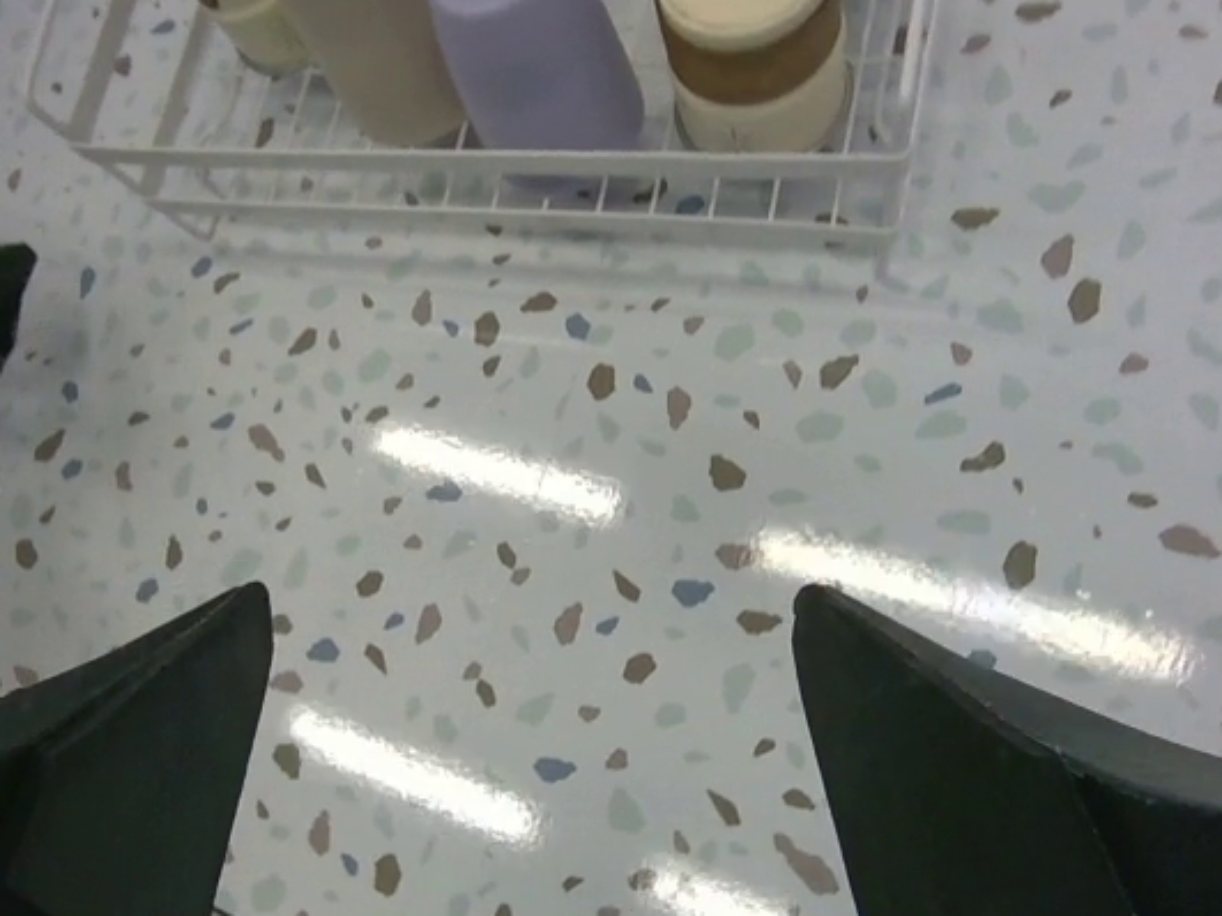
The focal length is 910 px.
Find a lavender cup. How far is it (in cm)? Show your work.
Location: (528, 35)
Endpoints: (451, 76), (605, 14)
Apparent size = √((605 − 451)² + (76 − 14)²) = 166 px
Physical size ≈ 6.6 cm
Depth = focal length × physical size / apparent size = 910 × 6.6 / 166 = 36.2 cm
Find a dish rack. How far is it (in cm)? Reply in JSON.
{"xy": [134, 77], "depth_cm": 60.3}
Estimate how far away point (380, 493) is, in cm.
47.5
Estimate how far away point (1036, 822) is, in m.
0.08
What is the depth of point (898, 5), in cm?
43.8
